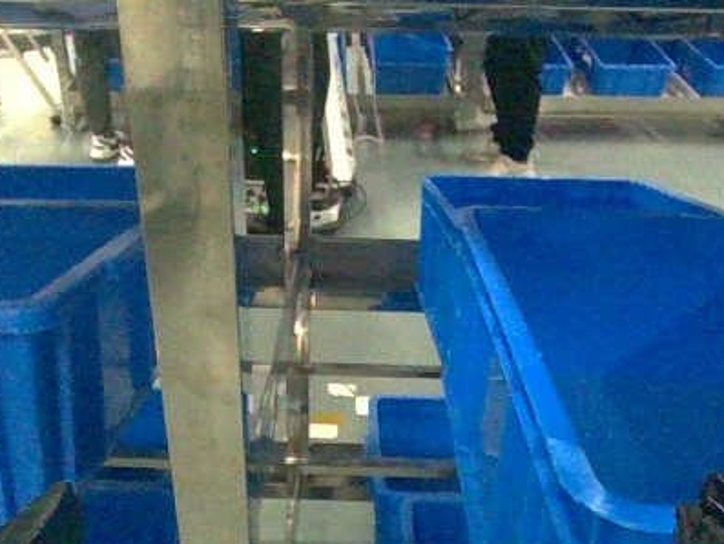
Q: In this picture, how far from the camera is the spot at pixel (41,446)?
A: 453 millimeters
Q: What's the depth to the spot at pixel (225,508)?
A: 370 millimeters
Q: What is the distance between the camera and the spot at pixel (588,486)?
A: 280 millimeters
Q: Depth check: is the spot at pixel (662,526) in front of the spot at pixel (624,451) from the camera's point of view?
A: yes
Q: Which has the lower depth value, the spot at pixel (230,267) or the spot at pixel (591,382)?
A: the spot at pixel (230,267)
Q: Checking: how far is the spot at pixel (624,451) from the spot at pixel (41,446)?
A: 452 millimeters
